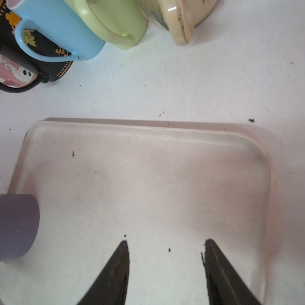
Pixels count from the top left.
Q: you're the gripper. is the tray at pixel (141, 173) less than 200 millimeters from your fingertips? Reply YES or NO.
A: YES
